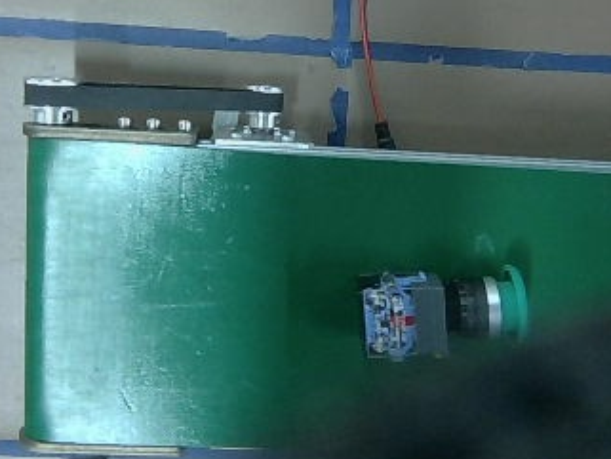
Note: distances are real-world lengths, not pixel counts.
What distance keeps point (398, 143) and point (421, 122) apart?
1.7 cm

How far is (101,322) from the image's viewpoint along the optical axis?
0.43m

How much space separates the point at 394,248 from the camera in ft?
1.40

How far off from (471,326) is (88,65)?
24.2cm

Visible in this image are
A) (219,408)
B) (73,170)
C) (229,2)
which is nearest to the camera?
(73,170)

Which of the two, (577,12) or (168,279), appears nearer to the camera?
(168,279)

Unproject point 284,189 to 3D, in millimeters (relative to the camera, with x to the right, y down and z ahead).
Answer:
(-10, -19, 417)

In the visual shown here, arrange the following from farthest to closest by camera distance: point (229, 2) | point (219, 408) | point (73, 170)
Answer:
point (229, 2)
point (219, 408)
point (73, 170)

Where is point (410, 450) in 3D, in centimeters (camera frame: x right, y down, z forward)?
(2.4, 5.0, 20.7)

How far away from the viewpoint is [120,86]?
1.375ft

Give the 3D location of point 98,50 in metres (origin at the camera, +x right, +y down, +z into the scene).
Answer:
(-0.112, -0.096, 0.469)

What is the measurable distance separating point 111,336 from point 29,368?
44mm

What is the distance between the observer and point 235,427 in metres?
0.44

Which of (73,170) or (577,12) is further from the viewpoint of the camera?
(577,12)

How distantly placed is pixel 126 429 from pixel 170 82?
181mm

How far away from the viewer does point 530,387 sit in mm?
236

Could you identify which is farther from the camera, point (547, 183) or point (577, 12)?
point (577, 12)

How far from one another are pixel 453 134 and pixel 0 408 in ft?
0.98

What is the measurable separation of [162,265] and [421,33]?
189 millimetres

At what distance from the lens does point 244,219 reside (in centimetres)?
41.9

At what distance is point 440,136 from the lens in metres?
0.49

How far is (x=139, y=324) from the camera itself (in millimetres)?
428

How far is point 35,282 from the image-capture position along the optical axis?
0.42 metres
